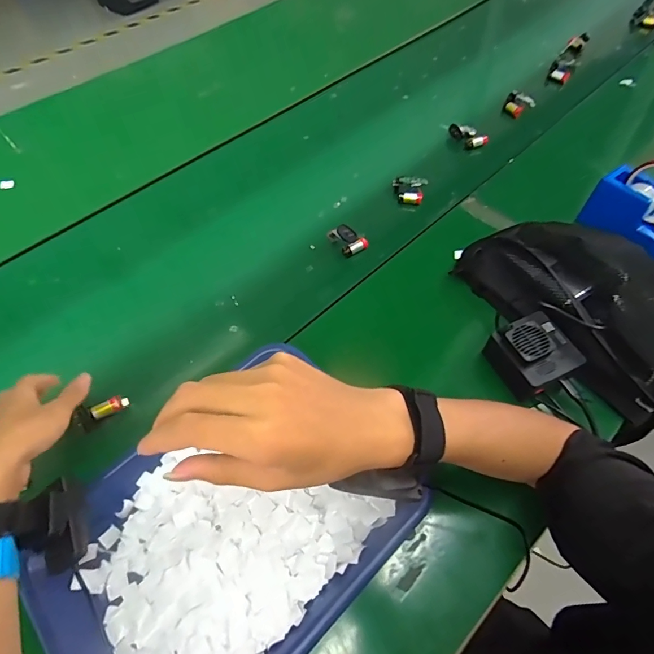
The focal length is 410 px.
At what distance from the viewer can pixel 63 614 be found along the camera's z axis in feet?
1.19

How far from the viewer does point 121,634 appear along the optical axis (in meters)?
0.37

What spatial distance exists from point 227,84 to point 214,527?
2.682 ft

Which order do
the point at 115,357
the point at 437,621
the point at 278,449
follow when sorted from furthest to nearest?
the point at 115,357
the point at 437,621
the point at 278,449

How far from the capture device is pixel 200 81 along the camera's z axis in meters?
0.84

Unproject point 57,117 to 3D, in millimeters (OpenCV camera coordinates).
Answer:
(-516, -401, 794)

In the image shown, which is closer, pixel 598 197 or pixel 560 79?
pixel 598 197

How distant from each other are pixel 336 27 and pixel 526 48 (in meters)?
0.42

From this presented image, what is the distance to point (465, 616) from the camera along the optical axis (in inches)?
14.75

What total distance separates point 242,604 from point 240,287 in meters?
0.38

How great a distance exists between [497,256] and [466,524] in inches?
12.70

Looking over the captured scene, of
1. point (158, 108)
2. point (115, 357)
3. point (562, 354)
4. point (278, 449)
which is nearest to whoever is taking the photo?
point (278, 449)

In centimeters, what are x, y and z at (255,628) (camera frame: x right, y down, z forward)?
(-6.2, 25.9, 35.6)

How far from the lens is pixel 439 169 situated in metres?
0.72

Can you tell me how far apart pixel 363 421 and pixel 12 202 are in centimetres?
75.0

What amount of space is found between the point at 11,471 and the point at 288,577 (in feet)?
0.81

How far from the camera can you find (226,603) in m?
0.37

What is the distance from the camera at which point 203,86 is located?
839mm

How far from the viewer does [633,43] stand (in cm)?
91.7

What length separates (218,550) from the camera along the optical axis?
39.2 centimetres

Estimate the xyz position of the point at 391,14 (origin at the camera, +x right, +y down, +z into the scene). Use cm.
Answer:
(15.6, -75.8, 100.5)

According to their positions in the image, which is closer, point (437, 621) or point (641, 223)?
point (437, 621)

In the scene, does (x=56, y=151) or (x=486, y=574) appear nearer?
(x=486, y=574)
